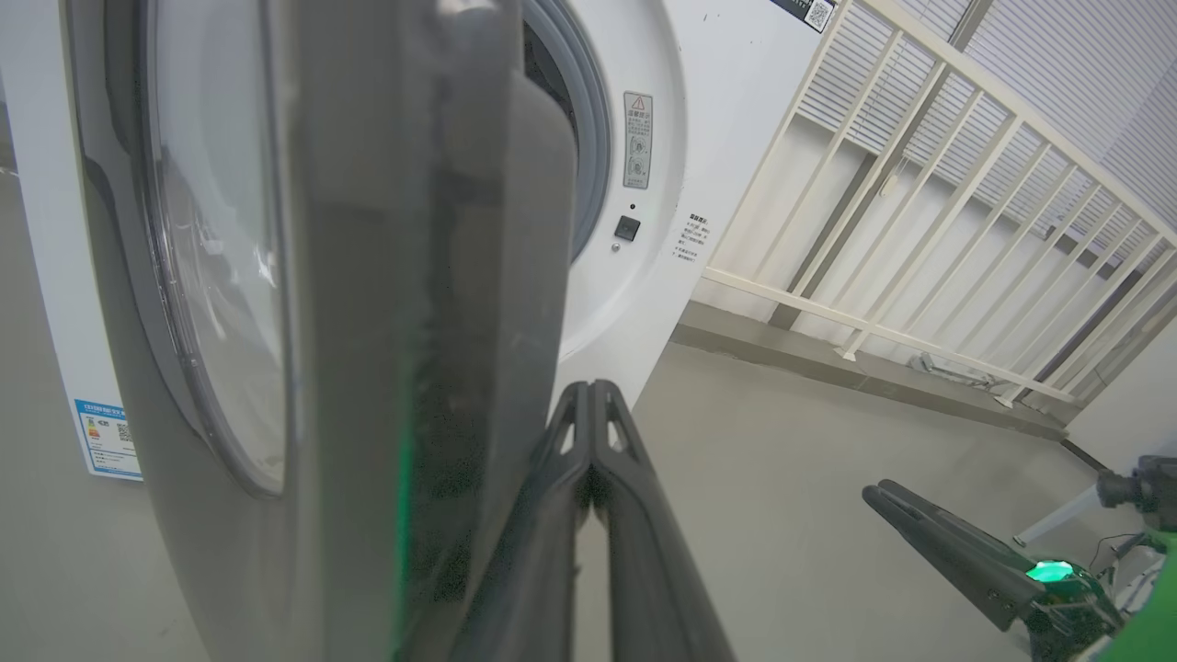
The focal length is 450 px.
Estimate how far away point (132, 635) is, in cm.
37.9
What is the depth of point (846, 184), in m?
1.362
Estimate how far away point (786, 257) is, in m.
1.471
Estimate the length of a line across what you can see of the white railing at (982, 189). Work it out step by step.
Real size ≈ 80.1 cm
Edge pixels: (895, 342), (1029, 107)
Apparent size = √((1029 − 895)² + (342 − 107)²) = 271 px
